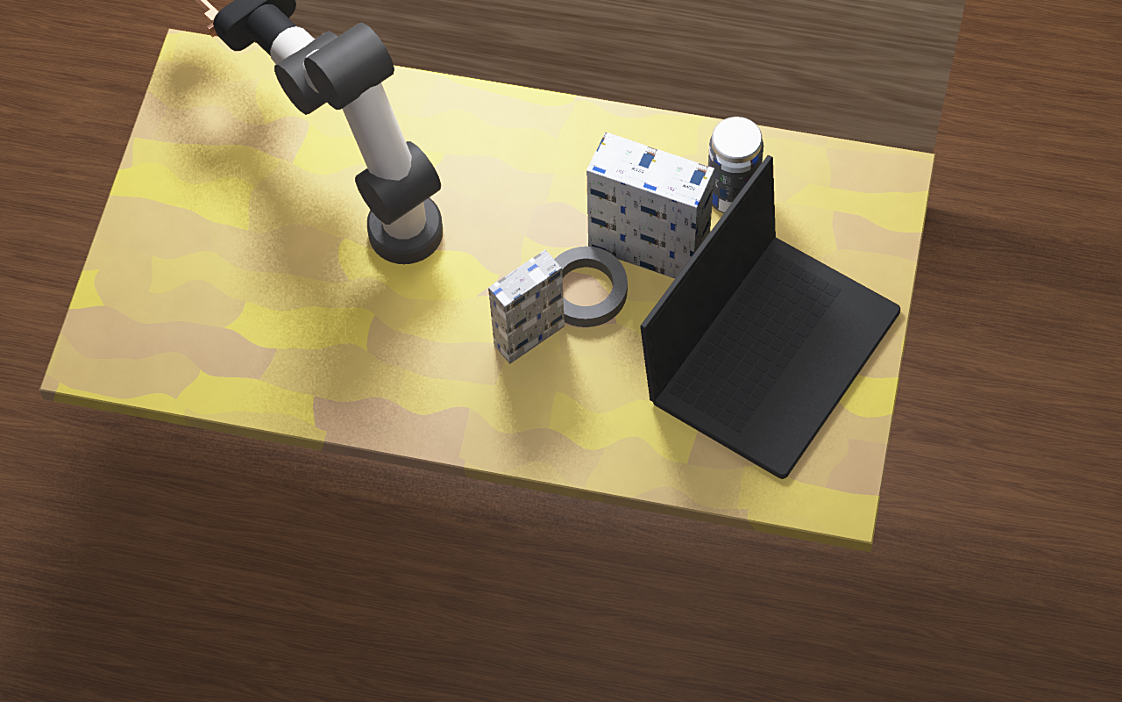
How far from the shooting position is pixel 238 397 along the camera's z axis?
3135mm

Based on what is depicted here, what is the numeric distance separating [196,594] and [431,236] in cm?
88.0

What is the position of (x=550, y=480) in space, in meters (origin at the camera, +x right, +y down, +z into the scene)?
(-0.015, 0.171, 3.066)

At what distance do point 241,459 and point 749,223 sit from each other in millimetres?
1154

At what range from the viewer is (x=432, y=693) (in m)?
3.665

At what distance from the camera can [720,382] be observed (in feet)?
10.221

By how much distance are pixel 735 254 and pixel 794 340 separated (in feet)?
0.475

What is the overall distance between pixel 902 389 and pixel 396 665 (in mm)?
969

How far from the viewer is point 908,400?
3.893 metres

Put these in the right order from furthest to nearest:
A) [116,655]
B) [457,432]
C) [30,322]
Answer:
[30,322] > [116,655] > [457,432]

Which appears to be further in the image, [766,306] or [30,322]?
[30,322]

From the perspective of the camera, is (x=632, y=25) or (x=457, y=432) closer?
(x=457, y=432)

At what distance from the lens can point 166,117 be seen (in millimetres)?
3355

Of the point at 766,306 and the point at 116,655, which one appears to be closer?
the point at 766,306

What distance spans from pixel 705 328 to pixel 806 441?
212mm

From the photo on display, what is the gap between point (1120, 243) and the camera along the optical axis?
402.9 cm

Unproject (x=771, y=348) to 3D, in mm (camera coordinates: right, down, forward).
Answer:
(286, -3, 3139)

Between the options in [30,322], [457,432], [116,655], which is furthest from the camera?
[30,322]

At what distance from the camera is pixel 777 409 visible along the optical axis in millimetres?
3095

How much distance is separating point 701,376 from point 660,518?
72.2cm

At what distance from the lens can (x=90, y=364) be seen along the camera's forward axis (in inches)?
124.58

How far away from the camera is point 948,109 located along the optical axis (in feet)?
13.682

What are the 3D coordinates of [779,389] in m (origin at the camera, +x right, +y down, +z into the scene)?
(0.294, 0.051, 3.109)
